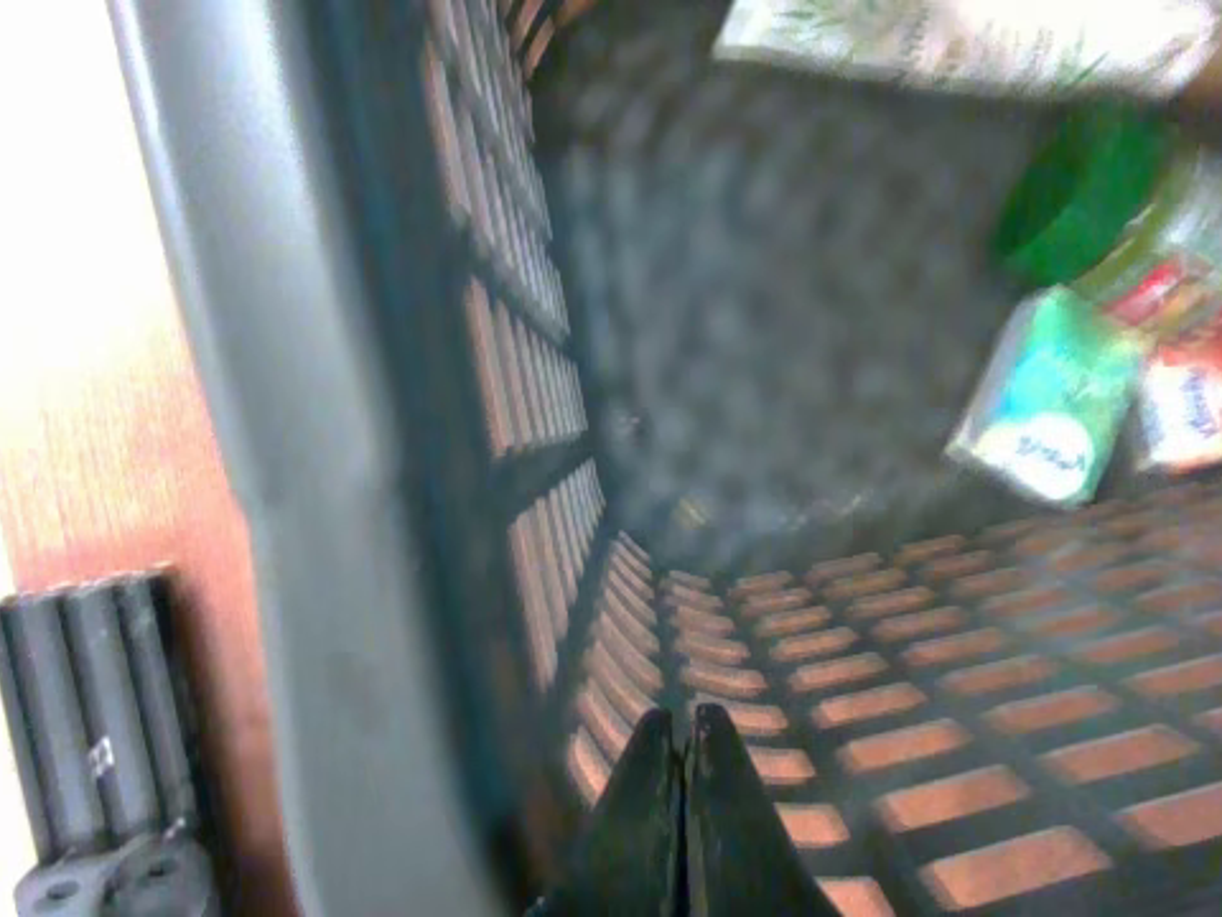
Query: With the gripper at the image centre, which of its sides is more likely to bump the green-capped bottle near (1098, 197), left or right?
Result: right
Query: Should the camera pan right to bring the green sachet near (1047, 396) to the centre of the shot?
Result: yes
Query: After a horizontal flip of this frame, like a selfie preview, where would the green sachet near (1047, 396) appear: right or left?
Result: left
